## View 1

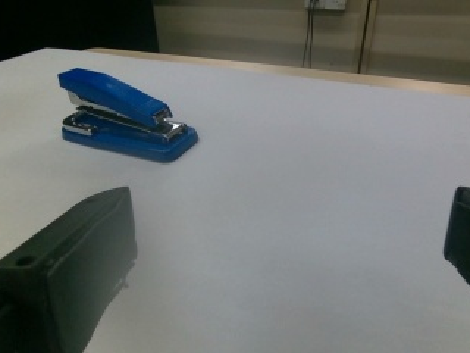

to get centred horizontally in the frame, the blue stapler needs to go right.
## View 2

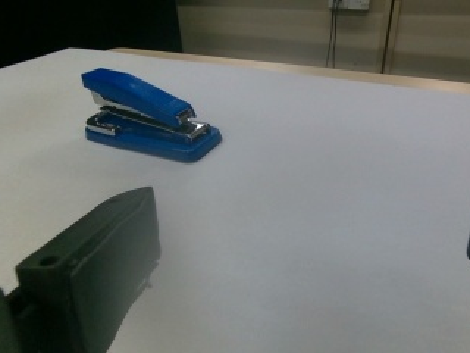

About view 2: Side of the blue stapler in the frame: left.
